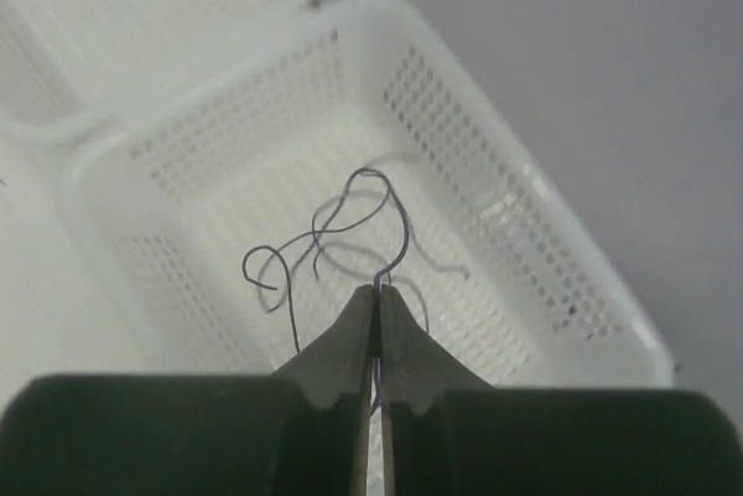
Tell me how far the end effector's fingertips are from the long white perforated basket at <97, 29>. Measure in cm. Leave out the unit. 41.0
